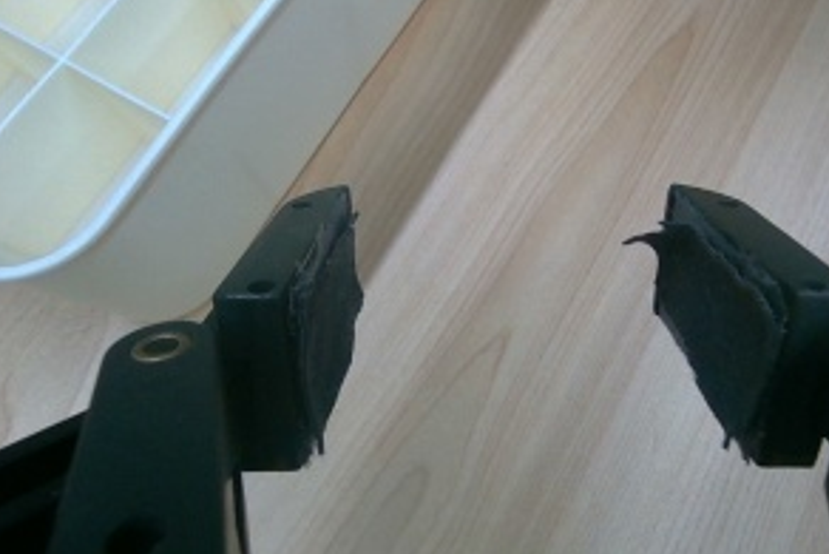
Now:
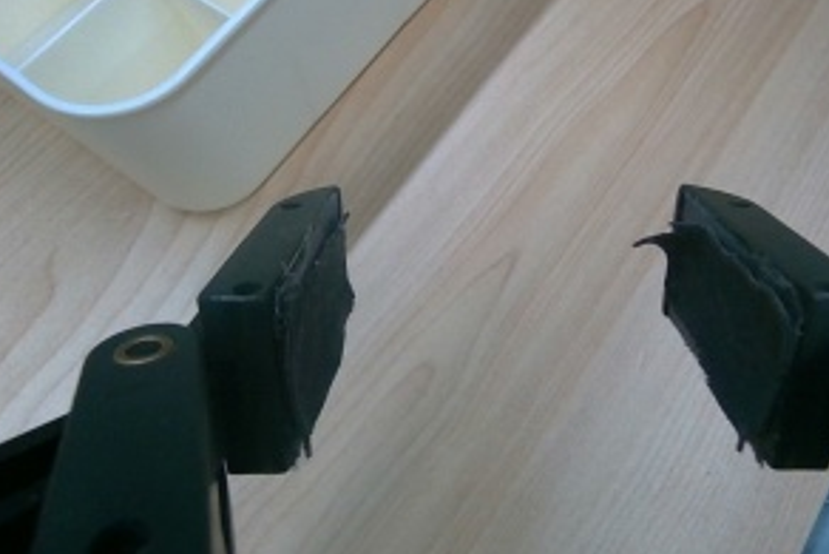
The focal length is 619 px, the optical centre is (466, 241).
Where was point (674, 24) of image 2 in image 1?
[658, 51]
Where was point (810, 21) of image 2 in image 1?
[805, 34]
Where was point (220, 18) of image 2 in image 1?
[154, 117]
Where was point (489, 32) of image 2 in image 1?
[458, 80]
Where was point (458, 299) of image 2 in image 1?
[448, 392]
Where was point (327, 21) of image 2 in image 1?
[273, 108]
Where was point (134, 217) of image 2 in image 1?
[91, 330]
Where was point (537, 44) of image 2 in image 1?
[511, 88]
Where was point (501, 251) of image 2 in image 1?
[490, 332]
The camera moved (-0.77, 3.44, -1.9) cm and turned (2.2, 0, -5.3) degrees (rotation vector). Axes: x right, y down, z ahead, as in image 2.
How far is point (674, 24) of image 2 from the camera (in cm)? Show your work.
In image 1: (658, 51)
Lens distortion: small
Without the rotation = (658, 51) rotated by (-2.2, 0, 5.3) degrees = (671, 95)
Parallax in y = 95 - 24 = 71 px
Pixels from centre = 95 - 241 = -146 px
Depth = (focal length · move down - pixels from centre · move ahead) / parallax = (619 · 3.44 - (-146) · (-1.9)) / 71 = (2129.36 - 277.4) / 71 = 1851.96 / 71 = 26.1 cm
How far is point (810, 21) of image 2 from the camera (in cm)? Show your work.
In image 1: (805, 34)
Lens distortion: small
Without the rotation = (805, 34) rotated by (-2.2, 0, 5.3) degrees = (818, 92)
Parallax in y = 92 - 21 = 71 px
Pixels from centre = 92 - 241 = -149 px
Depth = (focal length · move down - pixels from centre · move ahead) / parallax = (619 · 3.44 - (-149) · (-1.9)) / 71 = (2129.36 - 283.1) / 71 = 1846.26 / 71 = 26.0 cm
